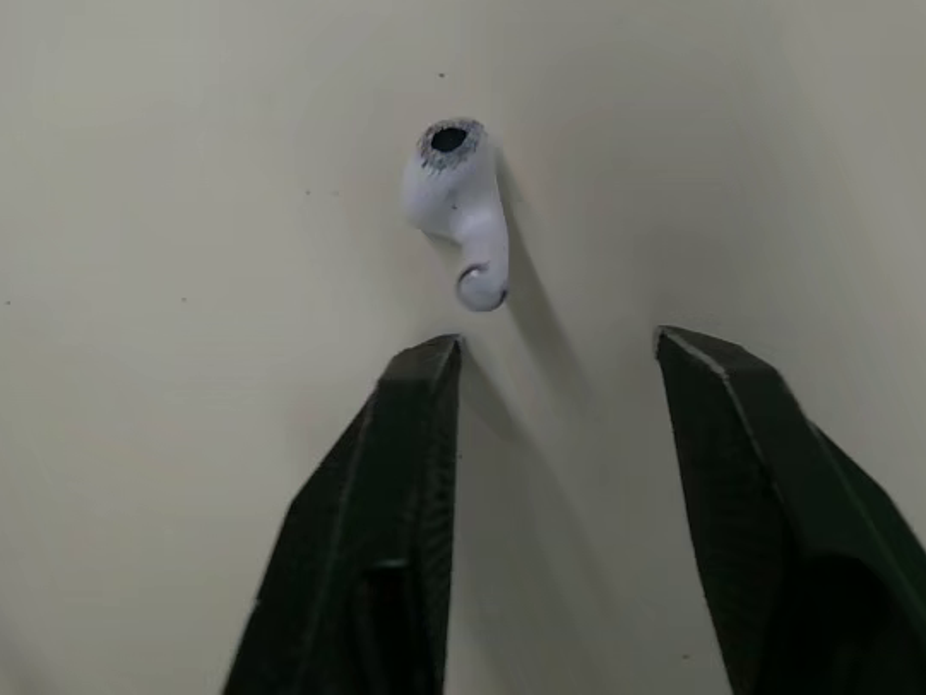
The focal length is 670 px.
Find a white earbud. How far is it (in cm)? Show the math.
Pixel: (452, 189)
Edge pixels: (441, 122), (467, 307)
Span in pixels = sqrt((467 - 441)^2 + (307 - 122)^2) = 187 px
Real span ≈ 2.6 cm
Depth = focal length * real span / span in pixels = 670 * 2.6 / 187 = 9.3 cm
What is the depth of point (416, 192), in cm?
8.9
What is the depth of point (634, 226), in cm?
10.1
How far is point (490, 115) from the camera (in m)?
0.098
